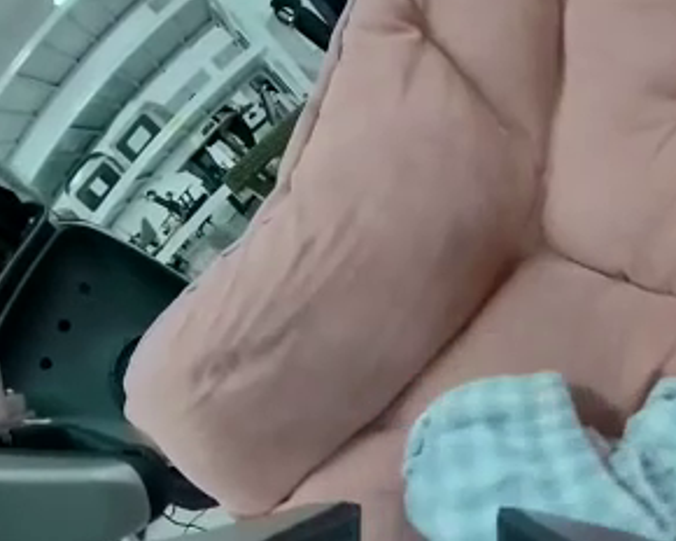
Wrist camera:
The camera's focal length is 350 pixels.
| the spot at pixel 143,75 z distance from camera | 81.9 inches. |
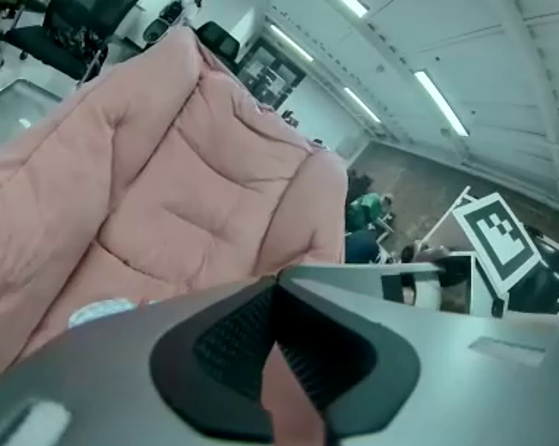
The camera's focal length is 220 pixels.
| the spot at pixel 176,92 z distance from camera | 15.8 inches. |
